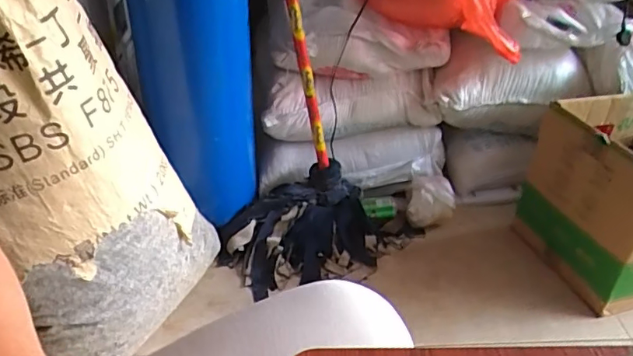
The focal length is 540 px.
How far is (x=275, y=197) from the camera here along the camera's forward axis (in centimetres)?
118.4

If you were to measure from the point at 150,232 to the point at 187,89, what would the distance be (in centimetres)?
53.2

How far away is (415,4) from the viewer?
1.100 metres

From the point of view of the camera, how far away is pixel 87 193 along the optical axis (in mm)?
742

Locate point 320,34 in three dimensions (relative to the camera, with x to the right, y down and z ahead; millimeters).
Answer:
(9, -299, 1120)

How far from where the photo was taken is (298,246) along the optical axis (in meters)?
1.189

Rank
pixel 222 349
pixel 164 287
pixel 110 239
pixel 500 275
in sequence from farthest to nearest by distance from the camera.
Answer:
1. pixel 500 275
2. pixel 164 287
3. pixel 110 239
4. pixel 222 349

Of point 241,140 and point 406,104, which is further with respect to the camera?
point 241,140

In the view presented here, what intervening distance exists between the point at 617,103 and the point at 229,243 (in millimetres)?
851

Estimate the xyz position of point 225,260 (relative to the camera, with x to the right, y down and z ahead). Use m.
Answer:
(-0.194, 0.174, 1.144)

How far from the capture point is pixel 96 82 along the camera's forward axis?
0.736 metres

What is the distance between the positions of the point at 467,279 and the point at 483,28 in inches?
19.97

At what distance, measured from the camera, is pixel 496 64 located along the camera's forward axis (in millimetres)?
1217

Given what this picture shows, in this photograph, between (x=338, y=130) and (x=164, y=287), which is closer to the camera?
(x=164, y=287)

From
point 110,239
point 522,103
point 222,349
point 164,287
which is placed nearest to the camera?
point 222,349

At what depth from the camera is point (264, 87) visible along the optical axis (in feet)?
4.337

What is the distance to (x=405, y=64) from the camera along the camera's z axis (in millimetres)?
1250

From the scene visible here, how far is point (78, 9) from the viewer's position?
791mm

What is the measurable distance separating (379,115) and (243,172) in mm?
406

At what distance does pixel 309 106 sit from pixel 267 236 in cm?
29.4

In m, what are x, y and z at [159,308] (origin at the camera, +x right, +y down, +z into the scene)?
(-0.265, 0.220, 0.910)

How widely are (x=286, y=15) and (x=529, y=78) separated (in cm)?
57.5

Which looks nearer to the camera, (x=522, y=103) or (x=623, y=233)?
(x=623, y=233)
